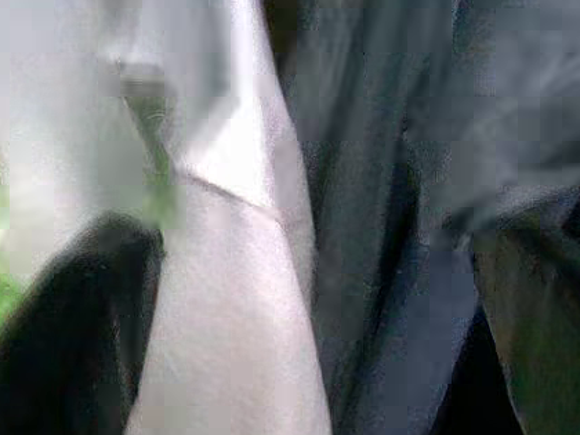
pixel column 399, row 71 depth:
262 mm
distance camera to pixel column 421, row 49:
247 mm
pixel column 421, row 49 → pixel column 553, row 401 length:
196 mm
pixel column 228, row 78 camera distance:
189 mm
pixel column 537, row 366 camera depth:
84 mm
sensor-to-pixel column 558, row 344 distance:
78 mm
